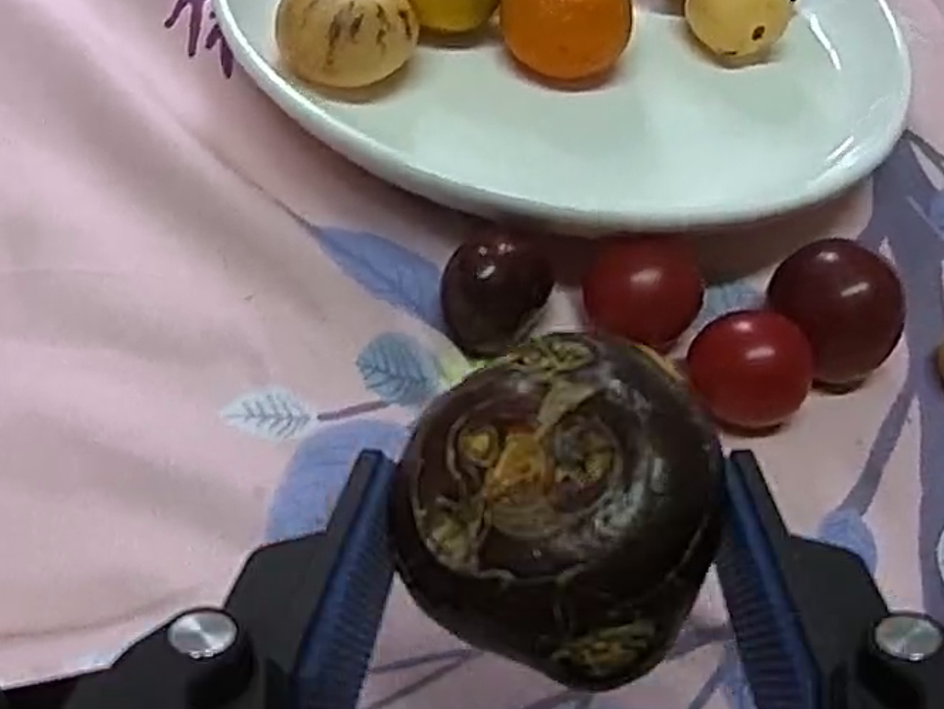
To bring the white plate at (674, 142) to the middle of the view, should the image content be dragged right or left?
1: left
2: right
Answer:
1
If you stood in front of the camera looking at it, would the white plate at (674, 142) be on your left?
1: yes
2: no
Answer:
1
